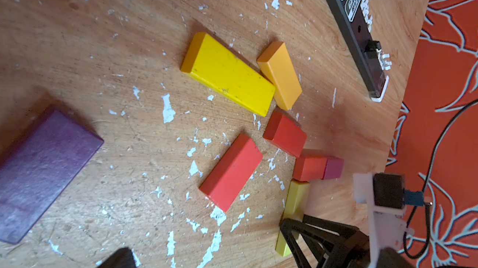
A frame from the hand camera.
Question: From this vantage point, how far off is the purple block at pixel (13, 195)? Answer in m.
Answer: 0.115

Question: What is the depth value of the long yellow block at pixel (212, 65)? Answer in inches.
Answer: 7.1

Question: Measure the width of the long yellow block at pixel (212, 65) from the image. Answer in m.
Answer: 0.030

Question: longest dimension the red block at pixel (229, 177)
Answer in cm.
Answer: 6.0

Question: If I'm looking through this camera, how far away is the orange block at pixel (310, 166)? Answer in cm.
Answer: 31.7

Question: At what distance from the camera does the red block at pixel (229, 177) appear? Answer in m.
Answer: 0.215

